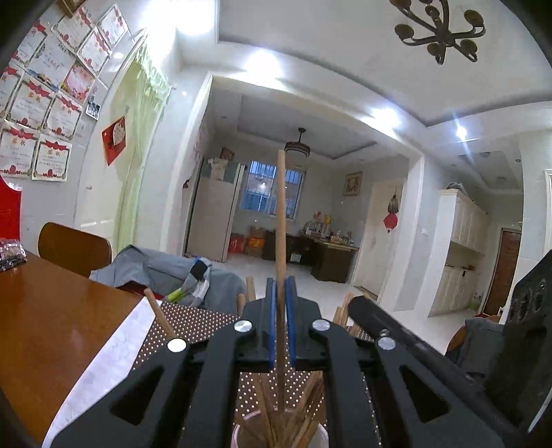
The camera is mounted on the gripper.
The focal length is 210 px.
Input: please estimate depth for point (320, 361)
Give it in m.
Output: 0.07 m
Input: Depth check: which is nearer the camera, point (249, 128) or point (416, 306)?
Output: point (416, 306)
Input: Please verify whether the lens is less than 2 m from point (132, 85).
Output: yes
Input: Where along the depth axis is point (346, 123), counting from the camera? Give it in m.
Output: 2.43 m
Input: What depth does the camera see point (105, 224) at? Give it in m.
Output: 1.39 m
